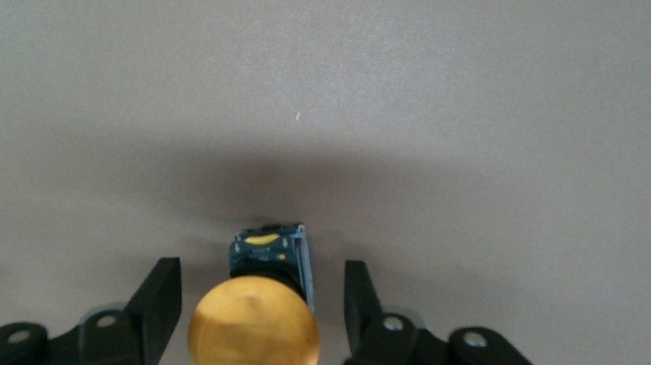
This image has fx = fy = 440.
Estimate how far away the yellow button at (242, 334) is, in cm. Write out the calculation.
Actual size ≈ 3.8 cm
Edges: (189, 334), (317, 334)
Size in the image = 317 − 189 = 128 px
Distance from the camera = focal length × actual size ÷ size in the image = 440 × 3.8 ÷ 128 = 13.1 cm
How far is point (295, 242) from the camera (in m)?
0.171
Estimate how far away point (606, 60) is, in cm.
19.3
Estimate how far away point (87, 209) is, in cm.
20.6
